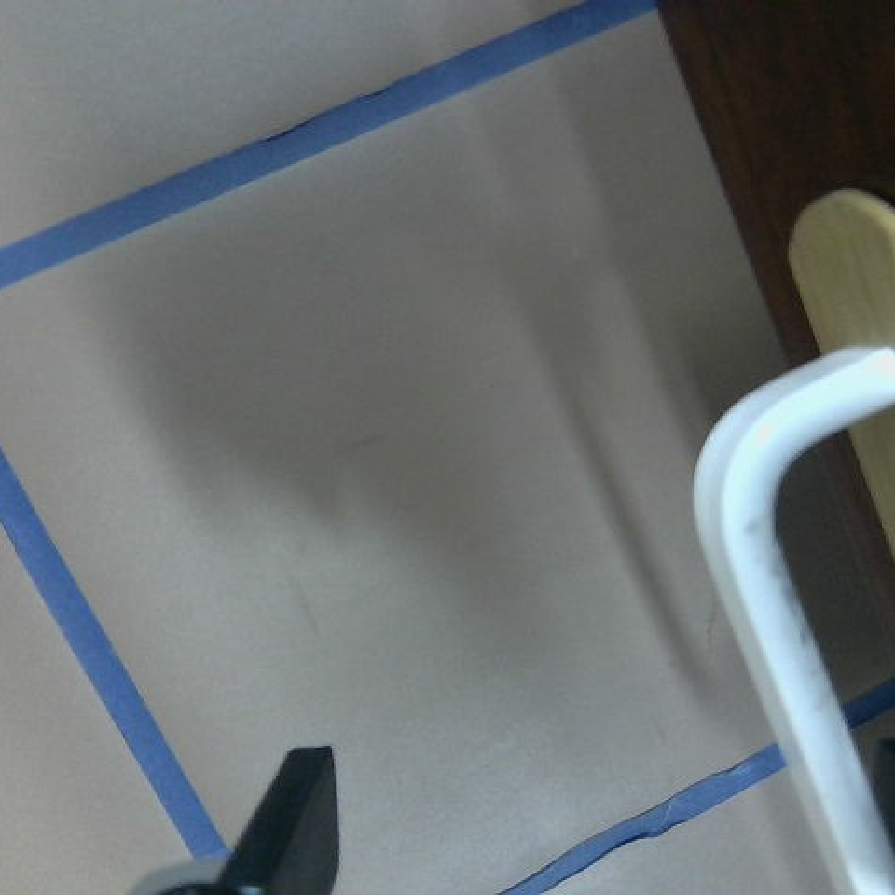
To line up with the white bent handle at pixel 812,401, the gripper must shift right.
